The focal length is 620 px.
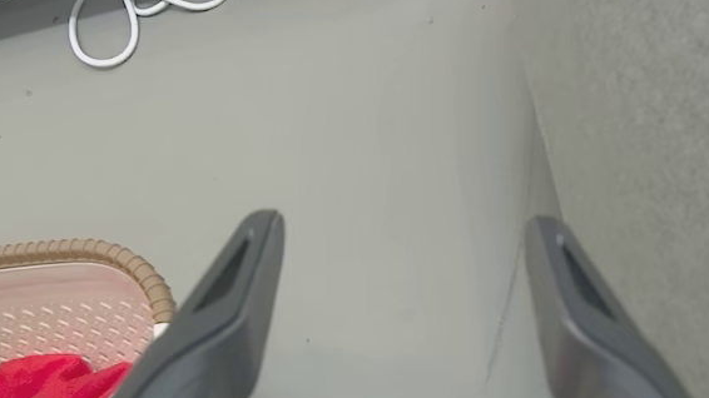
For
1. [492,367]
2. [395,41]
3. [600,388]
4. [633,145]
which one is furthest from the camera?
[395,41]

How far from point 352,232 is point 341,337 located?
8.6cm

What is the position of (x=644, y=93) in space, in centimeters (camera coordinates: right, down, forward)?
(8.3, -3.1, 16.8)

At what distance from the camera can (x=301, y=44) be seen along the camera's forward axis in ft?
2.03

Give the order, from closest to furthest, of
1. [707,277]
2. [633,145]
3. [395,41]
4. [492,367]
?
[707,277], [633,145], [492,367], [395,41]

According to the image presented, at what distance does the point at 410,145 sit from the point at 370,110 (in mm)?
56

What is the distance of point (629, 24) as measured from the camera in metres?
0.18

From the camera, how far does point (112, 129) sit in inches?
23.92

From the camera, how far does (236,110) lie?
585 mm

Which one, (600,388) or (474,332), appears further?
(474,332)

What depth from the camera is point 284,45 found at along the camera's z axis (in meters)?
0.62

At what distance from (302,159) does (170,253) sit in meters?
0.13

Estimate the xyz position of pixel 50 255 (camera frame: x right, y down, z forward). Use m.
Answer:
(-0.157, 0.029, 0.330)

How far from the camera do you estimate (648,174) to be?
16.9 cm

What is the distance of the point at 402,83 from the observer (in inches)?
22.00

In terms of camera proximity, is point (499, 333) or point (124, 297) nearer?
point (124, 297)

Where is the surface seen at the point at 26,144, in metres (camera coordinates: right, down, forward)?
(-0.320, -0.054, 0.624)

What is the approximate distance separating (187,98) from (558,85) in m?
0.42

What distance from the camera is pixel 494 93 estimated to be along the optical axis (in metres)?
0.53

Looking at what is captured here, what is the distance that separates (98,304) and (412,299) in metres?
0.20

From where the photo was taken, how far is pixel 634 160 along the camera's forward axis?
180 millimetres

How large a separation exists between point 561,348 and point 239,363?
4.3 centimetres
